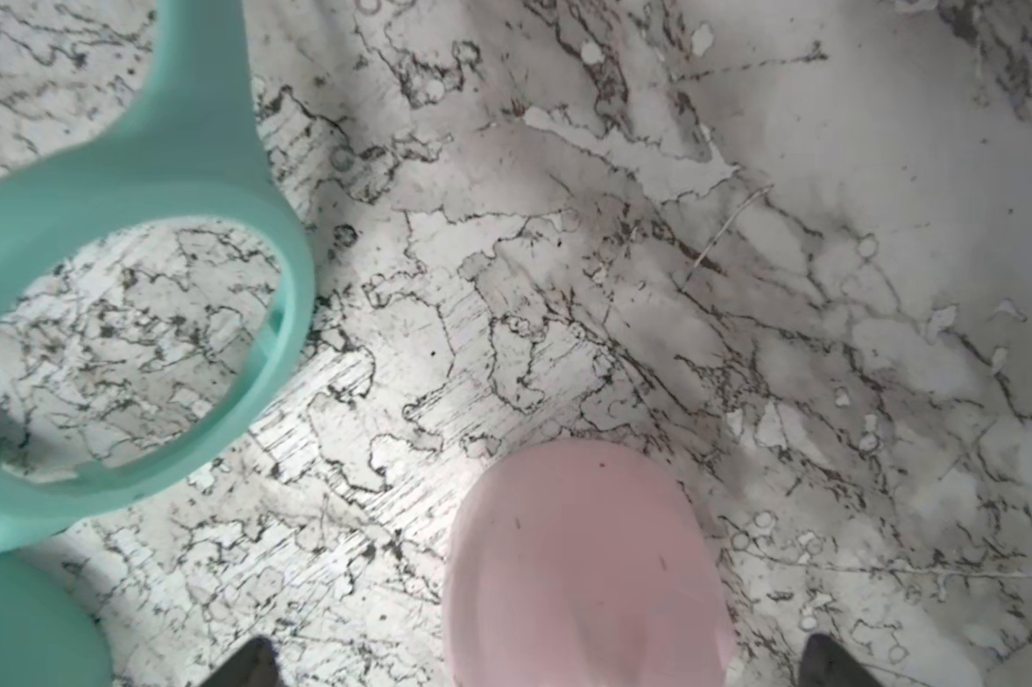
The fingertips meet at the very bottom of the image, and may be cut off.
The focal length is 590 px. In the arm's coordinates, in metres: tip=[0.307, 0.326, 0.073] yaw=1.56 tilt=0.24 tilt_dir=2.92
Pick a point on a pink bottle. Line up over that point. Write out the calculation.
Pink bottle: pixel (589, 628)
Going straight down, the gripper lands at: (541, 622)
Gap right in the picture ≈ 0.008 m
Gap up in the picture ≈ -0.001 m
Picture right, in the arm's axes = (cos(yaw), sin(yaw)) = (cos(1.56), sin(1.56)) = (0.011, 1.000)
Picture up, in the arm's axes = (-sin(yaw), cos(yaw)) = (-1.000, 0.011)
Move = gap right × picture right + gap up × picture up = 0.008 × (0.011, 1.000) + (-0.001) × (-1.000, 0.011) = (0.001, 0.008) m
Target = tip + move = (0.307, 0.326) + (0.001, 0.008) = (0.308, 0.334) m
Length of the move = √(0.001² + 0.008²) = 0.008 m
Lined up already (within 0.02 m)? 0.008 < 0.02, so yes
